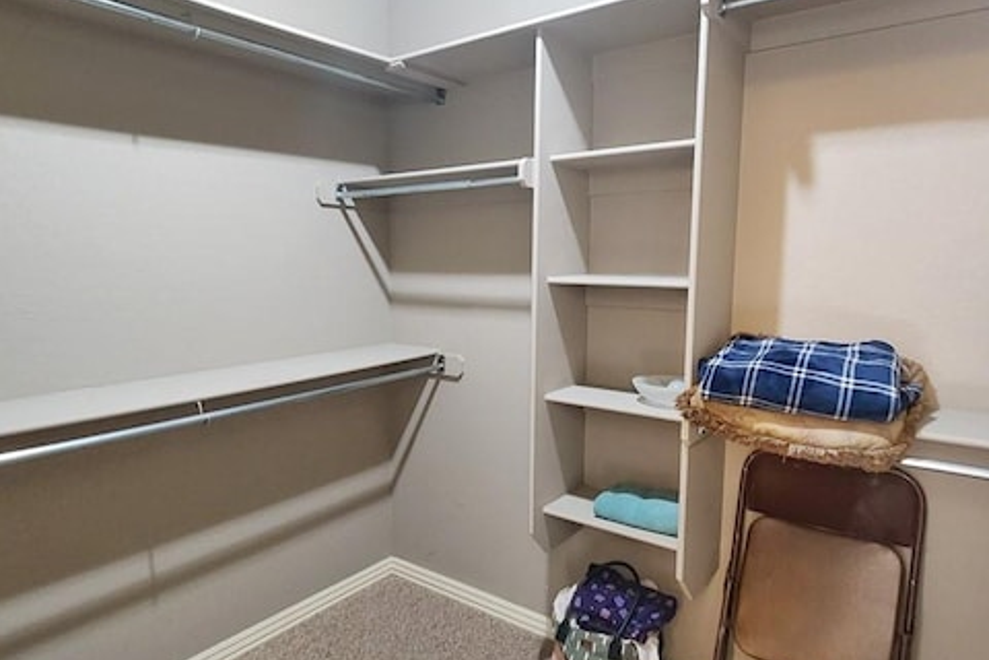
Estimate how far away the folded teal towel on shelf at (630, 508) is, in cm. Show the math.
Opposite edges: (594, 497), (678, 517)
True size ≈ 25.5 cm
Size in pixels = √((678 − 594)² + (517 − 497)²) = 86 px
Focal length ≈ 620 px
Distance = focal length × true size ÷ size in pixels = 620 × 25.5 ÷ 86 = 183.8 cm
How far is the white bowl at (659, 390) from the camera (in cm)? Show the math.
Opposite edges: (632, 384), (686, 388)
True size ≈ 15.2 cm
Size in pixels = √((686 − 632)² + (388 − 384)²) = 54 px
Distance = focal length × true size ÷ size in pixels = 620 × 15.2 ÷ 54 = 174.5 cm
